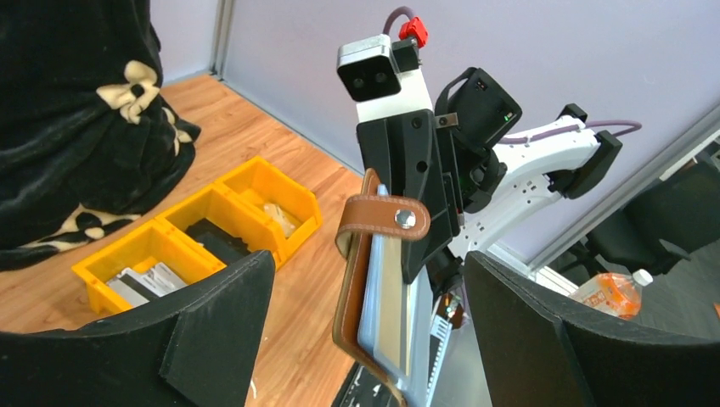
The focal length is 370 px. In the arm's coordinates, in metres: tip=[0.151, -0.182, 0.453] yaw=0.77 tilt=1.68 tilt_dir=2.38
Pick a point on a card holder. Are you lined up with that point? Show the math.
Card holder: at (371, 209)
Going straight down, the gripper lands at: (344, 286)
Error right in the picture ~ 0.002 m
Error up in the picture ~ 0.025 m
Picture right, in the arm's axes = (cos(yaw), sin(yaw)) = (cos(0.77), sin(0.77)) = (0.718, 0.696)
Picture up, in the arm's axes = (-sin(yaw), cos(yaw)) = (-0.696, 0.718)
Move = error right * picture right + error up * picture up = 0.002 * (0.718, 0.696) + 0.025 * (-0.696, 0.718) = (-0.016, 0.019) m
New position = tip + move = (0.151, -0.182) + (-0.016, 0.019) = (0.135, -0.163) m
Distance to move = sqrt((-0.016)**2 + 0.019**2) = 0.025 m
Lined up (within 0.02 m)? 0.025 >= 0.02, so no
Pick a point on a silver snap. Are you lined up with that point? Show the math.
Silver snap: at (403, 215)
Going straight down, the gripper lands at: (344, 286)
Error right in the picture ~ 0.016 m
Error up in the picture ~ 0.021 m
Picture right, in the arm's axes = (cos(yaw), sin(yaw)) = (cos(0.77), sin(0.77)) = (0.718, 0.696)
Picture up, in the arm's axes = (-sin(yaw), cos(yaw)) = (-0.696, 0.718)
Move = error right * picture right + error up * picture up = 0.016 * (0.718, 0.696) + 0.021 * (-0.696, 0.718) = (-0.003, 0.026) m
New position = tip + move = (0.151, -0.182) + (-0.003, 0.026) = (0.148, -0.156) m
Distance to move = sqrt((-0.003)**2 + 0.026**2) = 0.026 m
Lined up (within 0.02 m)? 0.026 >= 0.02, so no
